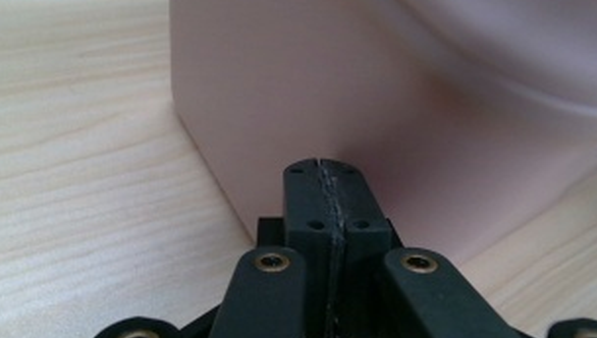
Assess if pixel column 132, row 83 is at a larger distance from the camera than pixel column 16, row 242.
Yes.
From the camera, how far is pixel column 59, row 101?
Pixel column 59, row 101 lies at roughly 20.4 centimeters from the camera.
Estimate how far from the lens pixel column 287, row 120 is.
The distance from the camera to pixel column 287, row 120 is 11.6 centimeters.
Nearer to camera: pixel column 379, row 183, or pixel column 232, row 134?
Of pixel column 379, row 183 and pixel column 232, row 134, the shallower in depth is pixel column 379, row 183.
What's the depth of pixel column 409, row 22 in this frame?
The depth of pixel column 409, row 22 is 7.1 centimeters.
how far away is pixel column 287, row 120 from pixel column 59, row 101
Pixel column 287, row 120 lies at a distance from pixel column 59, row 101 of about 14.5 centimeters.
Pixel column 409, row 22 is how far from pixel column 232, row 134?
The distance of pixel column 232, row 134 from pixel column 409, row 22 is about 10.4 centimeters.
